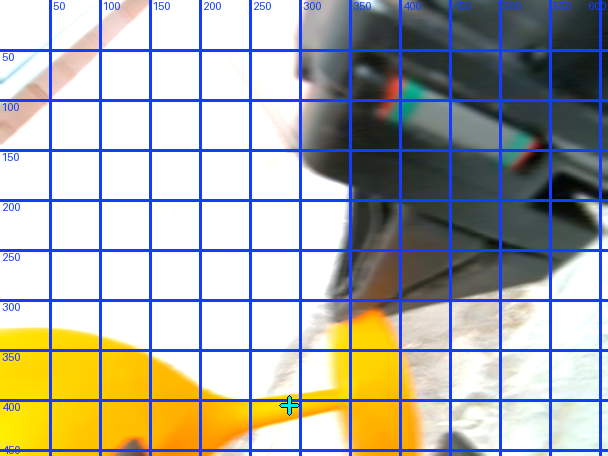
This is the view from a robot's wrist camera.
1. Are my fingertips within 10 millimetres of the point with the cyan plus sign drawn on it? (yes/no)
No.
